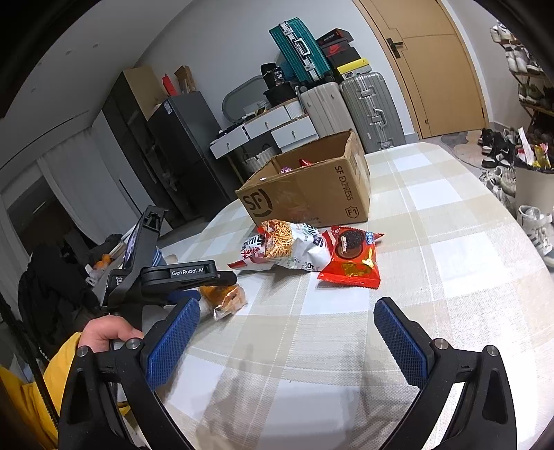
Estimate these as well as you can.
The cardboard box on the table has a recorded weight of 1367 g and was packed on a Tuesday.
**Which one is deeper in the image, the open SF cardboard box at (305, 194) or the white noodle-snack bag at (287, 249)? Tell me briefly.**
The open SF cardboard box is further away.

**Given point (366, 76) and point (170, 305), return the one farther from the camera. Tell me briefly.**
The farther one is point (366, 76).

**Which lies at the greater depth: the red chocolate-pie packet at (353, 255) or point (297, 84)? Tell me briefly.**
Point (297, 84) is further.

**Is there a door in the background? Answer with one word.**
Yes

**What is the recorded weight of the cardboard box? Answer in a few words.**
1367 g

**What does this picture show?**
A pale checked table holds a cardboard box and some snack packets, with a hand gripping a black device on the left and suitcases and shoes in the background.

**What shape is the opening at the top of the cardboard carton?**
Roughly rectangular

